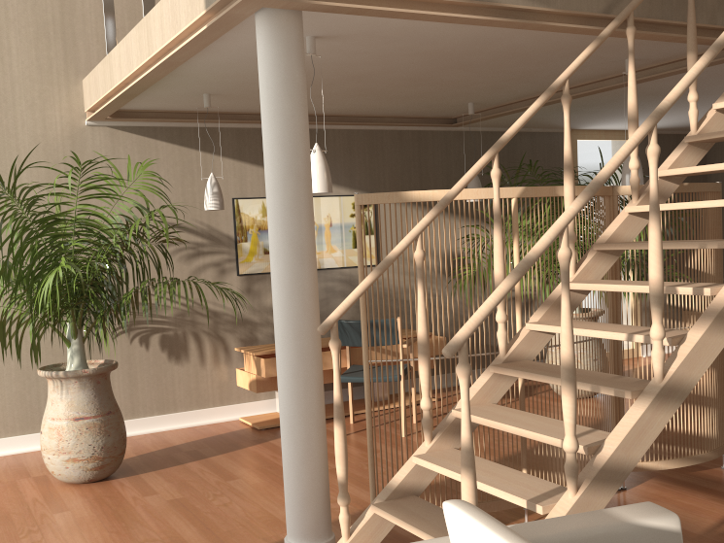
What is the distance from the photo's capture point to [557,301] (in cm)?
399

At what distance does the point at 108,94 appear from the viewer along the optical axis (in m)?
5.81

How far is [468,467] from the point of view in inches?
105

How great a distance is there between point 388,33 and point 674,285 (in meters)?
1.98

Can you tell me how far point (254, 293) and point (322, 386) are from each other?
3.46 metres

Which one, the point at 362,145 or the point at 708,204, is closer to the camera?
the point at 708,204

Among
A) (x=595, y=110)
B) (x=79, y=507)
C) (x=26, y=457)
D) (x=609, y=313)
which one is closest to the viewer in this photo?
(x=609, y=313)

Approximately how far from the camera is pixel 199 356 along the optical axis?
6927mm

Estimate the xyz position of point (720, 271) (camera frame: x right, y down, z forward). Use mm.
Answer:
(2026, 0, 4830)

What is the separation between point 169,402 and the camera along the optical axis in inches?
268

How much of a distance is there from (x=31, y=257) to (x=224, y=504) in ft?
6.14

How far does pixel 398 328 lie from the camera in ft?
20.2

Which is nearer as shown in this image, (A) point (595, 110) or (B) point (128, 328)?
(B) point (128, 328)

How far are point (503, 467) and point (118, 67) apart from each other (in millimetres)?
3567

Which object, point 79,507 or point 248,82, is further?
point 248,82

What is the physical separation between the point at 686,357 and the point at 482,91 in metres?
3.81

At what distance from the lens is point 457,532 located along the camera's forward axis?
222 centimetres

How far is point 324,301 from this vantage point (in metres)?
7.43

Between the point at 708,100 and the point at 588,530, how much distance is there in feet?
18.1

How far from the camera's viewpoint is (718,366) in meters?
4.79

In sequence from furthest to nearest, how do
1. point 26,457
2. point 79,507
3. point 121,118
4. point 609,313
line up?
1. point 121,118
2. point 26,457
3. point 79,507
4. point 609,313

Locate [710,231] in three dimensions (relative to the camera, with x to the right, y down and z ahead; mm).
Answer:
(1927, -220, 4731)

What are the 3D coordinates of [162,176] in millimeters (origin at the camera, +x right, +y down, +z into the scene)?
(-1549, -739, 6778)
